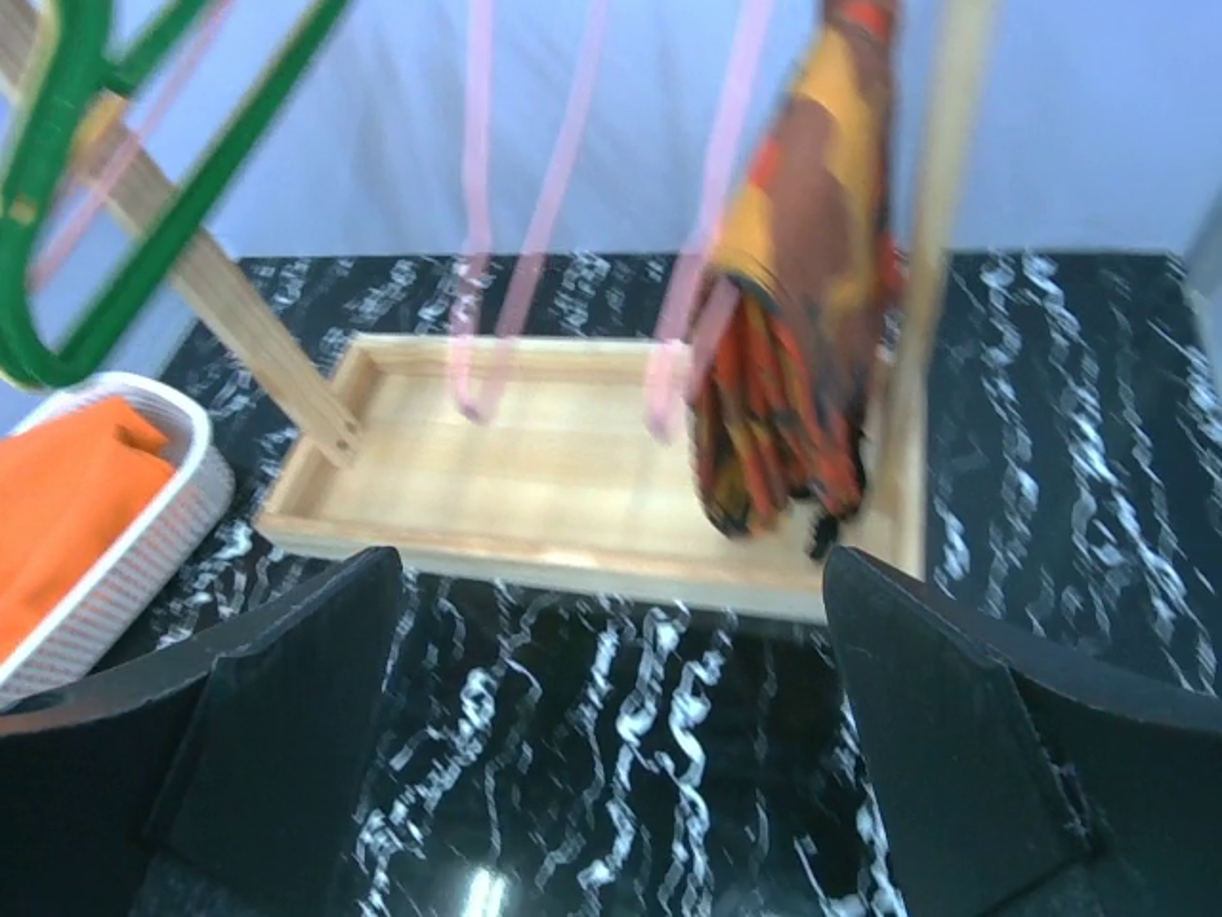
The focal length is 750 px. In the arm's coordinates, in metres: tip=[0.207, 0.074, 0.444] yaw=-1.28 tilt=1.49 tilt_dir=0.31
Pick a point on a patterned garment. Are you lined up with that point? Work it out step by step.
Patterned garment: pixel (804, 247)
Where the gripper would land if lowered straight down: (747, 862)
Error right in the picture ≈ 0.066 m
Error up in the picture ≈ 0.192 m
Picture right, in the arm's axes = (cos(yaw), sin(yaw)) = (cos(-1.28), sin(-1.28)) = (0.287, -0.958)
Picture up, in the arm's axes = (-sin(yaw), cos(yaw)) = (0.958, 0.287)
Move = error right × picture right + error up × picture up = 0.066 × (0.287, -0.958) + 0.192 × (0.958, 0.287) = (0.203, -0.008) m
Goal = tip + move = (0.207, 0.074) + (0.203, -0.008) = (0.410, 0.066) m
Distance to move = √(0.203² + (-0.008)²) = 0.203 m
Lined up (within 0.02 m)? 0.203 ≥ 0.02, so no
